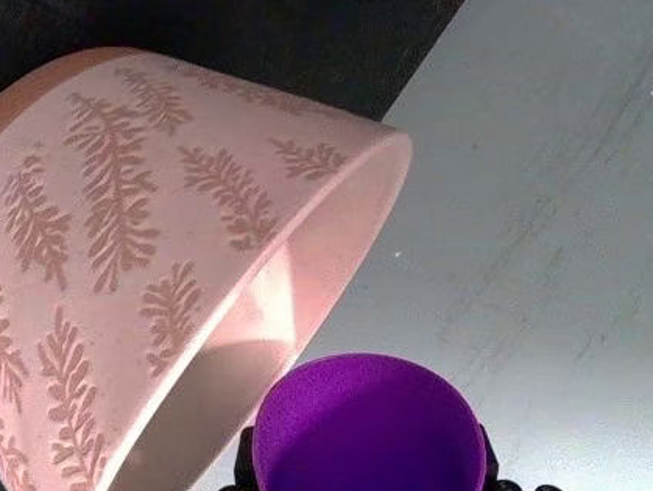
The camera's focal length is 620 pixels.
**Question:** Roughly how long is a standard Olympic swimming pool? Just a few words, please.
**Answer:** About 50 metres

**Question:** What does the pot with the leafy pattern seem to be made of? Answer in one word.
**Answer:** Ceramic

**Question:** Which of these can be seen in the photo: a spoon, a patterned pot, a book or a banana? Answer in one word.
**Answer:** Pot

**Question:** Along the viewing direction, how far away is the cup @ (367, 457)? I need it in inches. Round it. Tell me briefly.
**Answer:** It's 7 inches away.

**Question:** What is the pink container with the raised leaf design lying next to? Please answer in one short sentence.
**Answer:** It is lying next to a purple cup-like object.

